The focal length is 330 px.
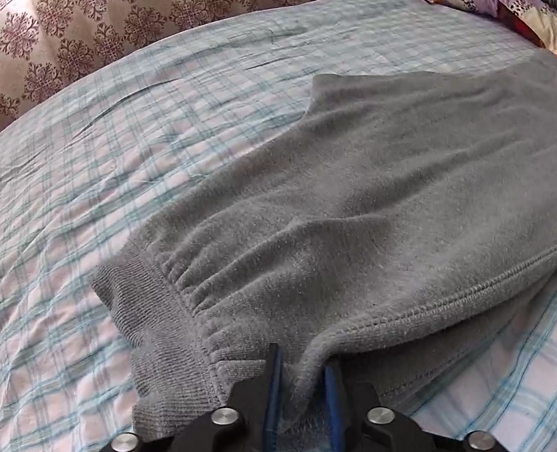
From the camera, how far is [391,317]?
110mm

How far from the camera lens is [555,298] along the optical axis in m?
0.140

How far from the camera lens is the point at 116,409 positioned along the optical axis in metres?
0.160

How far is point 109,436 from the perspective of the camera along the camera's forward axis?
0.147 metres

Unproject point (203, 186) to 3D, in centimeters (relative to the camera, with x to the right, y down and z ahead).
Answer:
(-5.2, -2.9, 22.6)

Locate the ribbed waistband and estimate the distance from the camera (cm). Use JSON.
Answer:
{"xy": [155, 329], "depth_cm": 15.4}

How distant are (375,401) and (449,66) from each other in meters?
0.483

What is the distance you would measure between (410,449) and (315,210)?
16.2 cm

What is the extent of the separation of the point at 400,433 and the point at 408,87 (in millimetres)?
348

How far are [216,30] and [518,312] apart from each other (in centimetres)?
64.1

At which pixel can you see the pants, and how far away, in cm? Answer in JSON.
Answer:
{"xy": [409, 191], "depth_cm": 22.0}

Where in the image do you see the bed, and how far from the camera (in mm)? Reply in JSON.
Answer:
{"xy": [38, 244], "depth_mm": 261}

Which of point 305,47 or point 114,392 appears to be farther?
point 305,47

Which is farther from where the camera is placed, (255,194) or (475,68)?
(475,68)

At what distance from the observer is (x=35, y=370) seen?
184 mm

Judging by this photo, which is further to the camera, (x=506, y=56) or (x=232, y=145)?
(x=506, y=56)

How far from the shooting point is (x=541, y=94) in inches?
13.33

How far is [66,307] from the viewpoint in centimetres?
21.6

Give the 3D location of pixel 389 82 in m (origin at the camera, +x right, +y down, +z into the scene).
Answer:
(0.117, -0.161, 0.320)

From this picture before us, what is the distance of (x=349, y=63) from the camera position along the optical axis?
0.415 metres
